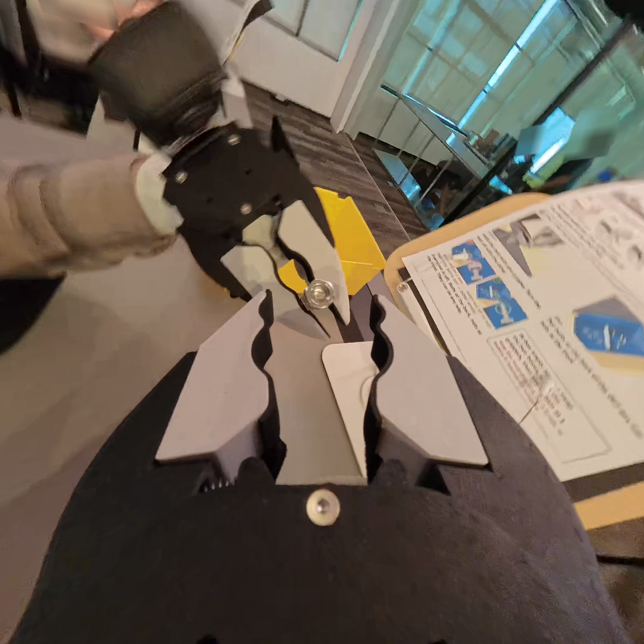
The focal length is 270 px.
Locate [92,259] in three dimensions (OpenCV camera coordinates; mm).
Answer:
(-205, -56, 241)

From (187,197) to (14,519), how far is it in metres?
0.301

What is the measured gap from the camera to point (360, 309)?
1.847 feet

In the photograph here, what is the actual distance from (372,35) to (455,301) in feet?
17.778

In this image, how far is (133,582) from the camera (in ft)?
0.134

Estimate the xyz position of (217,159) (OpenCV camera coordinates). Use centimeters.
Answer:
(-6.6, -10.2, 17.0)

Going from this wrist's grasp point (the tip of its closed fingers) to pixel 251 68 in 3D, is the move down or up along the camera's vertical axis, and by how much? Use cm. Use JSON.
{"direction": "up", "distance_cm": 371.2}

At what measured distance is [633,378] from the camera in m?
0.246

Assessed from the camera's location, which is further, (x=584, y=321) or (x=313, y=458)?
(x=313, y=458)

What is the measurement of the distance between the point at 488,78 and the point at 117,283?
282.29 inches

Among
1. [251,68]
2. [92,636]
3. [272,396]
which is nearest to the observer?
[92,636]

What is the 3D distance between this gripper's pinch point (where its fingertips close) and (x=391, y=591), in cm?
12.5

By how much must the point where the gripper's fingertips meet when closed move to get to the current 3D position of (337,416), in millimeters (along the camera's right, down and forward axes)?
(22, 155, 248)

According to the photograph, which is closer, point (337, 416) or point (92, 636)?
point (92, 636)

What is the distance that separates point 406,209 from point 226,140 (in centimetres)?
439.6

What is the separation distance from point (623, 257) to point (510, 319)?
0.134 m

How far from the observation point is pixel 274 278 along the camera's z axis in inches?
7.28

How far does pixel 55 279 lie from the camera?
324 mm

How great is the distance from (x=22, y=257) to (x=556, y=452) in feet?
1.604

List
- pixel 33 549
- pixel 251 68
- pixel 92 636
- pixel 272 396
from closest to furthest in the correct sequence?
pixel 92 636, pixel 272 396, pixel 33 549, pixel 251 68

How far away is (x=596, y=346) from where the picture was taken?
265mm

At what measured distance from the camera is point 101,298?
1.161ft

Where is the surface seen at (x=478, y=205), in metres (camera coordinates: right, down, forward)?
(2.151, -1.607, 3.714)

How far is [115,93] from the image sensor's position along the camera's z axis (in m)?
0.092

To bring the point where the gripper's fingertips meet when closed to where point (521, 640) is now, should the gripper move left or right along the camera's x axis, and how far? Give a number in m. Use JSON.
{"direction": "right", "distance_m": 0.027}

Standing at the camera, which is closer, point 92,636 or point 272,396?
point 92,636

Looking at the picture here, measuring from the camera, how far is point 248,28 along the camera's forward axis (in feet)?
12.087
